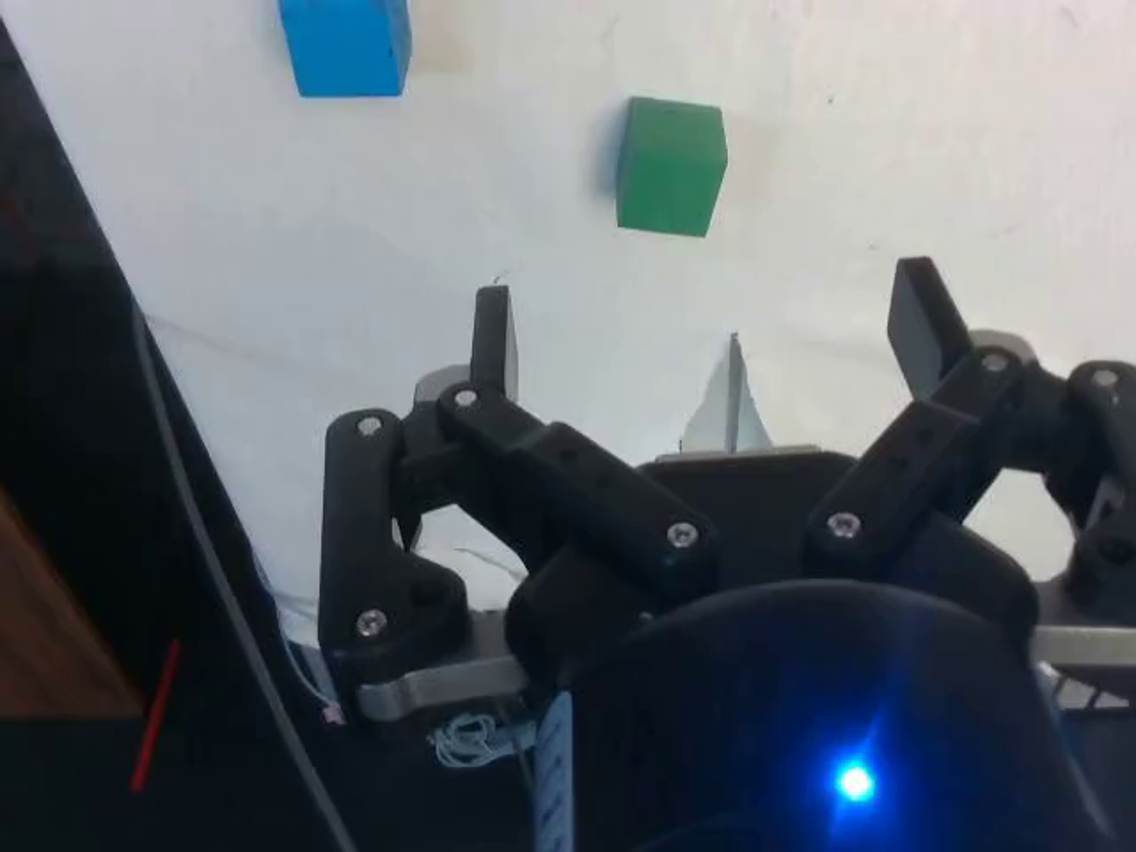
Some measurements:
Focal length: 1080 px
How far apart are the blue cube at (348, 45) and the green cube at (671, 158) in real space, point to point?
163 mm.
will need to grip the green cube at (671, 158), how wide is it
55 mm.
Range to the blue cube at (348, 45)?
503 mm.
